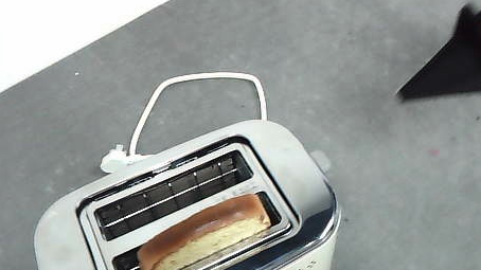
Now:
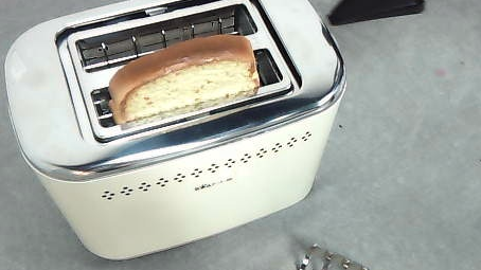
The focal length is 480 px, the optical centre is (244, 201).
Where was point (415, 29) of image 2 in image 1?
[404, 112]
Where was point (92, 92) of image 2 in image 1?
[114, 259]
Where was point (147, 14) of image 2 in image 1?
[155, 173]
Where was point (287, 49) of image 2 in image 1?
[282, 188]
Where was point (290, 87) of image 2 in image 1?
[290, 225]
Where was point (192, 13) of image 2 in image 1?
[194, 166]
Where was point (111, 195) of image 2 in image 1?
out of view
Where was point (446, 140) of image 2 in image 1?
[450, 220]
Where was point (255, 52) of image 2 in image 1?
[254, 194]
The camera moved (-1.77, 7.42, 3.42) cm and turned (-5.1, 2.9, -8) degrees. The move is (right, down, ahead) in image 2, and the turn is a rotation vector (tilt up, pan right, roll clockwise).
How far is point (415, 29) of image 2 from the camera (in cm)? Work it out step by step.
Same point in image 1: (404, 112)
Lens distortion: small
Corrected for the turn = (404, 112) rotated by (5.1, -2.9, 8) degrees = (394, 91)
Parallax in y = 91 - 29 = 62 px
Pixels from centre = 91 - 201 = -110 px
Depth = (focal length × move down - pixels from centre × move ahead) / parallax = (480 × 7.42 - (-110) × 3.42) / 62 = (3561.6 - (-376.2)) / 62 = 3937.8 / 62 = 63.5 cm
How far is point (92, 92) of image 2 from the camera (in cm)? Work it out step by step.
Same point in image 1: (114, 259)
Lens distortion: small
Corrected for the turn = (114, 259) rotated by (5.1, -2.9, 8) degrees = (84, 196)
Parallax in y = 196 - 92 = 104 px
Pixels from centre = 196 - 201 = -5 px
Depth = (focal length × move down - pixels from centre × move ahead) / parallax = (480 × 7.42 - (-5) × 3.42) / 104 = (3561.6 - (-17.1)) / 104 = 3578.7 / 104 = 34.4 cm
